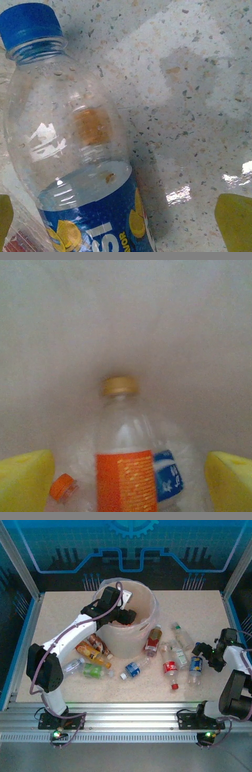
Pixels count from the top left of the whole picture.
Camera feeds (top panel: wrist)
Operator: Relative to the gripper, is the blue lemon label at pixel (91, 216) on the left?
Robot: yes
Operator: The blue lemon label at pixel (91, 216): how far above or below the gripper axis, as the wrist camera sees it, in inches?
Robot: About 0.2 inches down.
